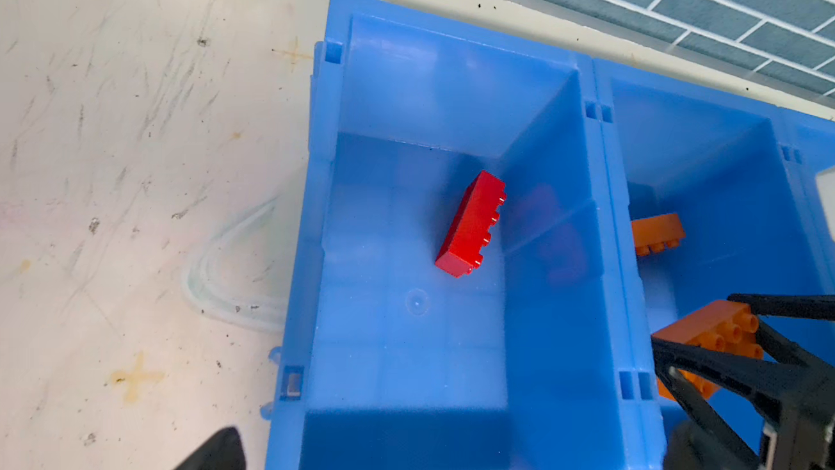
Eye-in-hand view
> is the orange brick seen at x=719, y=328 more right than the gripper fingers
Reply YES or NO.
YES
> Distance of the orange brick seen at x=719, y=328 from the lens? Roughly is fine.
22 cm
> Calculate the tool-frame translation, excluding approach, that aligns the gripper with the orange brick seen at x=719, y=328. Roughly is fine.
14 cm to the right, 7 cm down
